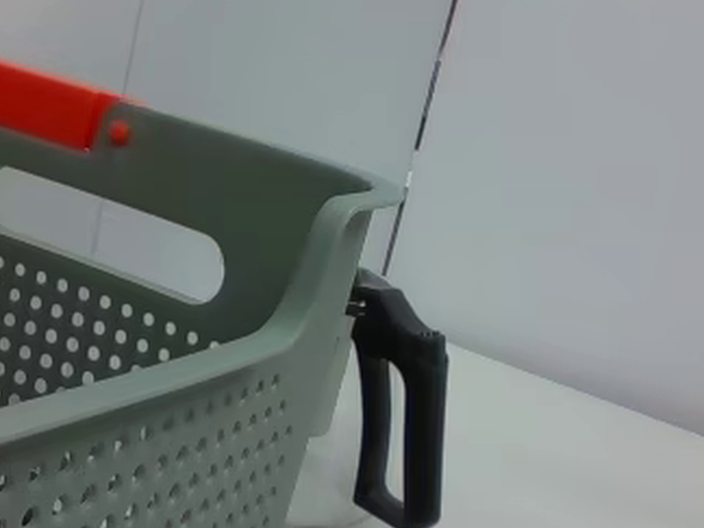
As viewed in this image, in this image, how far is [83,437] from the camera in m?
0.278

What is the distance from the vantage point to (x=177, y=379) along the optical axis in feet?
0.977

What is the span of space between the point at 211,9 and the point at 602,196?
36.9cm

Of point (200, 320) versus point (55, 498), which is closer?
point (55, 498)

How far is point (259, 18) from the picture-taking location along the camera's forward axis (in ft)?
2.609

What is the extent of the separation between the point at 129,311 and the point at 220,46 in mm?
320

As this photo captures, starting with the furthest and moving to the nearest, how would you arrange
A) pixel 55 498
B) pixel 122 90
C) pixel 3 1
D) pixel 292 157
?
pixel 122 90 > pixel 3 1 > pixel 292 157 > pixel 55 498

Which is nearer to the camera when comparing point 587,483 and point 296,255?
point 296,255

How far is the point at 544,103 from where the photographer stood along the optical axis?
1001 mm

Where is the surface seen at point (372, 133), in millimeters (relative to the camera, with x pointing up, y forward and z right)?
(96, 978, 15)

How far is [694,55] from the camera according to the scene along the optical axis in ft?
3.136

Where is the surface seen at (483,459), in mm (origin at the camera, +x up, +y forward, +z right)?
(-114, 786, 76)

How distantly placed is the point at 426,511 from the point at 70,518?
1.117 ft

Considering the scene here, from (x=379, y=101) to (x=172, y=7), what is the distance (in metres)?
0.281

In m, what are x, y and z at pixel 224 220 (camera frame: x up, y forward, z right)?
(0.015, 0.458, -0.044)

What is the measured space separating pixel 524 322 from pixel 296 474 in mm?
623

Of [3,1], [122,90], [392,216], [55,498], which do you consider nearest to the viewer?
[55,498]

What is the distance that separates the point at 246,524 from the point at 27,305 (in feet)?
0.509

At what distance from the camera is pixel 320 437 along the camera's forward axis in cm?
73.8

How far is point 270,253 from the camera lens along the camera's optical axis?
17.67 inches

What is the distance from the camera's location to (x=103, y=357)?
48.4 centimetres

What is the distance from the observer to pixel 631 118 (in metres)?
0.977

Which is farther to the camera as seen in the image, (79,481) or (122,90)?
(122,90)
